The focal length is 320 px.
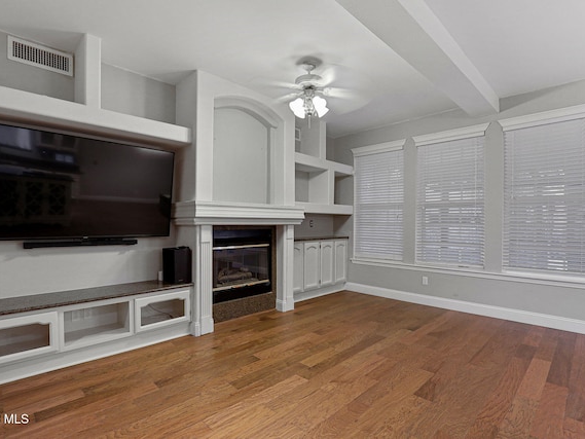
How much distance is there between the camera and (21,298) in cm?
254

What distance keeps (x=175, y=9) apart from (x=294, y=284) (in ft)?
11.2

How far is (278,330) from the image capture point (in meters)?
3.43

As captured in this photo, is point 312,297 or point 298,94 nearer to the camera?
point 298,94

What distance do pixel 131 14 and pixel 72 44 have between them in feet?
2.58

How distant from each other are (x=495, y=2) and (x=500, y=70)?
123 centimetres

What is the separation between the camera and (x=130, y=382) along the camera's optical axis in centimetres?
232

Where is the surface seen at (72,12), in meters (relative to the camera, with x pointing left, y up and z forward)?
(1.63, 1.53, 2.36)

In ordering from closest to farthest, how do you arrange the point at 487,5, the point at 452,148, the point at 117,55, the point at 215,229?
1. the point at 487,5
2. the point at 117,55
3. the point at 215,229
4. the point at 452,148

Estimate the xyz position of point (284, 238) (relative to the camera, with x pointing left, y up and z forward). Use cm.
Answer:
(11, -24, 423)

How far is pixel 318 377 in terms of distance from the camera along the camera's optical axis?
96.0 inches

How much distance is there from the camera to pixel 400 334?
339 centimetres

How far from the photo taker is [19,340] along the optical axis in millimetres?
2624

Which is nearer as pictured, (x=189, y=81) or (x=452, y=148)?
(x=189, y=81)

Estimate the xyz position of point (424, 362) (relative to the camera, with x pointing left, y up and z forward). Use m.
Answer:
(-1.10, -1.20, 2.73)

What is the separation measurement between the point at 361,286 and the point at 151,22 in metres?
4.49

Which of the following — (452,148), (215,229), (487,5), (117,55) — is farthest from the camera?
(452,148)

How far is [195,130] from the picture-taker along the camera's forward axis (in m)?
3.27

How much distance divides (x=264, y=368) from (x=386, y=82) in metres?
3.11

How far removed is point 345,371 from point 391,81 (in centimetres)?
293

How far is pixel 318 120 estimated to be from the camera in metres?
4.91

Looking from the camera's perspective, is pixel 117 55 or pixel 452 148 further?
pixel 452 148

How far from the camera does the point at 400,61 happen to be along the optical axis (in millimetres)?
3084
